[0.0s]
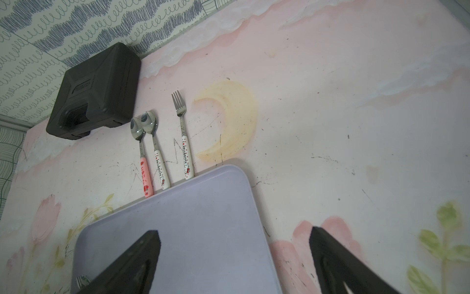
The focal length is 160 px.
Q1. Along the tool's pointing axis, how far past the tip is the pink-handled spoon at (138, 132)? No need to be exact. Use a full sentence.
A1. Along where the gripper points, the separation between its tips and the pink-handled spoon at (138, 132) is 276 mm.

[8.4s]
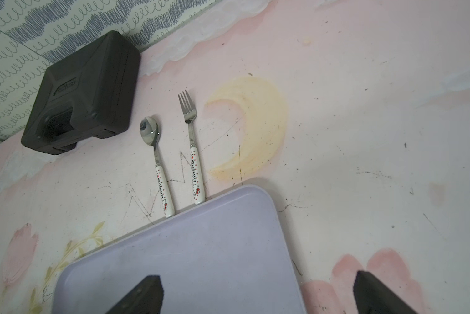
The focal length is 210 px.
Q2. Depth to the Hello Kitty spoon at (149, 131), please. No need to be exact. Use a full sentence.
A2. Looking through the camera, the Hello Kitty spoon at (149, 131) is about 355 mm away.

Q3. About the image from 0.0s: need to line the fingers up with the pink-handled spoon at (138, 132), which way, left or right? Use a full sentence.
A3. Relative to the end effector, the pink-handled spoon at (138, 132) falls on the left.

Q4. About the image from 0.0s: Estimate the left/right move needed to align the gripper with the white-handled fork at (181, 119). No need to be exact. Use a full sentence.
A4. In the left-right direction, the white-handled fork at (181, 119) is displaced from the claw by 107 mm left.

